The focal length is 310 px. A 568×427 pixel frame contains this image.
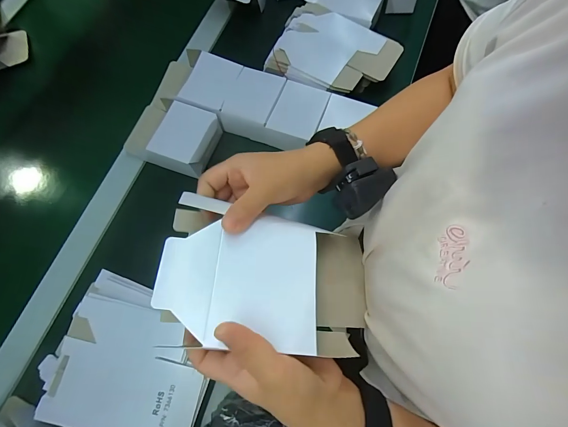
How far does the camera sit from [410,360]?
199 mm

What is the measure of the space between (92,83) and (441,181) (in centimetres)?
117.8

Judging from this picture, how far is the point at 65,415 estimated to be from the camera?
1.252 feet

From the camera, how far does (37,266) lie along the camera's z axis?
737 mm

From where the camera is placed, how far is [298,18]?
0.570 meters

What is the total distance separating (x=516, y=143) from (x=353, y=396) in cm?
20.2

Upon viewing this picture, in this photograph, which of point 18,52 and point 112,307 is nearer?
point 112,307

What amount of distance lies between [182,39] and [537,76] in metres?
1.612

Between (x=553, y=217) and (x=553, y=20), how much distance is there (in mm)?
106

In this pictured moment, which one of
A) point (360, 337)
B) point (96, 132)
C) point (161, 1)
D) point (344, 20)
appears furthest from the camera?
point (161, 1)

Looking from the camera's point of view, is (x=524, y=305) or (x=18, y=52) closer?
(x=524, y=305)

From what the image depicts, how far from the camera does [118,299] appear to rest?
425mm

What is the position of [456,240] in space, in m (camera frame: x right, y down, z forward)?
(0.105, 0.017, 0.186)

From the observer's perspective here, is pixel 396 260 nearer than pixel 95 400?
Yes

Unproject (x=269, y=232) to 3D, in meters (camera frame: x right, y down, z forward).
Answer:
(-0.013, 0.016, 0.261)

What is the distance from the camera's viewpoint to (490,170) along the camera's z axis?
0.548 ft

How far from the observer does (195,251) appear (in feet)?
0.788

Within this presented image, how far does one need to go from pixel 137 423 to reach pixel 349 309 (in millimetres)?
315

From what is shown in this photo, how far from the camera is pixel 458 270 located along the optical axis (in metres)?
0.173

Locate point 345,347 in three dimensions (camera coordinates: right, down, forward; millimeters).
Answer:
(53, 115, 262)

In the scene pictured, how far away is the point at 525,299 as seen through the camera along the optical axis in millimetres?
141

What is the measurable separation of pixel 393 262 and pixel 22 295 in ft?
2.755

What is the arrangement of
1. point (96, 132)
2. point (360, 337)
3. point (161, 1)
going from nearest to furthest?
point (360, 337)
point (96, 132)
point (161, 1)
